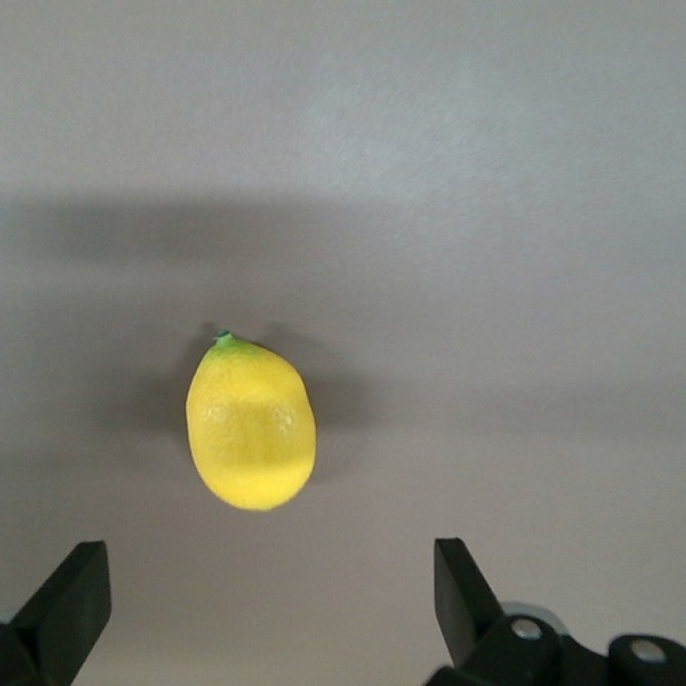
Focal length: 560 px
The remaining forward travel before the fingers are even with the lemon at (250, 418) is 8 cm.
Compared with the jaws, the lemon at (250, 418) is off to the left.
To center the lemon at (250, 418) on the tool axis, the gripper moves 1 cm left and 2 cm up.
